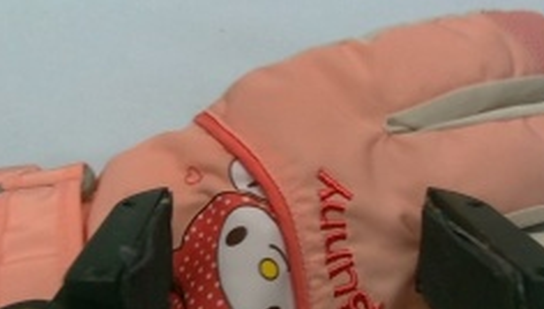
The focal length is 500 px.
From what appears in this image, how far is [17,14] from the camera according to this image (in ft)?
0.747

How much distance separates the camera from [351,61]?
0.465 feet

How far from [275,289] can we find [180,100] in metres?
0.112

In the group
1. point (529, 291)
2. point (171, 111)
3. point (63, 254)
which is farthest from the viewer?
point (171, 111)

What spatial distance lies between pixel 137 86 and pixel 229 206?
0.106m

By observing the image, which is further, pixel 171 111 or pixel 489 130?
pixel 171 111

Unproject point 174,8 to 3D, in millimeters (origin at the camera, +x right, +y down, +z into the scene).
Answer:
(-43, -63, 223)

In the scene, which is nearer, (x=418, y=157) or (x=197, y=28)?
(x=418, y=157)

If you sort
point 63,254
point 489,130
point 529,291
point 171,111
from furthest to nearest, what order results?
point 171,111, point 489,130, point 63,254, point 529,291

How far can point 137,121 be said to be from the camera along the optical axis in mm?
191

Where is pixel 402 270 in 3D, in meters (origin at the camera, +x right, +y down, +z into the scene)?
(0.028, 0.025, 0.108)

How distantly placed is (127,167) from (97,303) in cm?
6.2

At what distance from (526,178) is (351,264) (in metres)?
0.055

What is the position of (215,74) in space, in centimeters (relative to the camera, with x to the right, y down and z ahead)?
(-2.2, -3.1, 20.1)

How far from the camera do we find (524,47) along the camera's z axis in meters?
0.156

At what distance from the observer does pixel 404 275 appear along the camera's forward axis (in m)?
0.108

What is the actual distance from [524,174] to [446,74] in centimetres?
3.4

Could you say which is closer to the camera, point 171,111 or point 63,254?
point 63,254

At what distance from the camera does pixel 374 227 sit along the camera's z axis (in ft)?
0.360

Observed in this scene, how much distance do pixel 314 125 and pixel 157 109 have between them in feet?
0.275

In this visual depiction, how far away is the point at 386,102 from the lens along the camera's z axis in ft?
0.443

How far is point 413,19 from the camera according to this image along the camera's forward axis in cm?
21.1

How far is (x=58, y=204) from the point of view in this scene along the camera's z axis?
0.109 m
